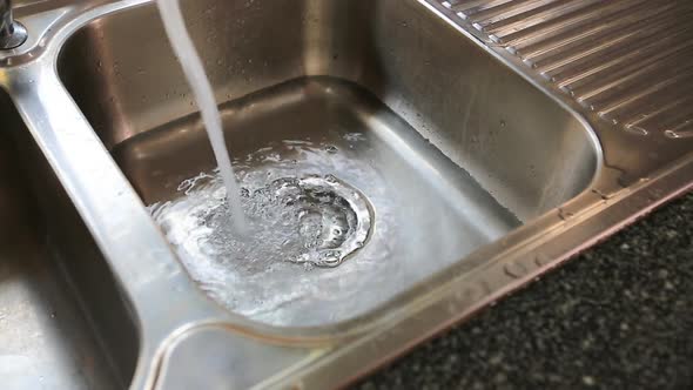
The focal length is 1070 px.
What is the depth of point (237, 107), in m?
1.028
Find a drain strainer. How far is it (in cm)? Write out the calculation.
Pixel: (327, 217)
Endpoints: (300, 179), (351, 254)
Size in pixels = √((351 − 300)² + (254 − 179)²) = 91 px
Actual size ≈ 8.0 cm
Distance from the camera = focal length × actual size / size in pixels = 1070 × 8.0 / 91 = 94.1 cm
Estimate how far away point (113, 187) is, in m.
0.764
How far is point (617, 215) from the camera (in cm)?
74.4
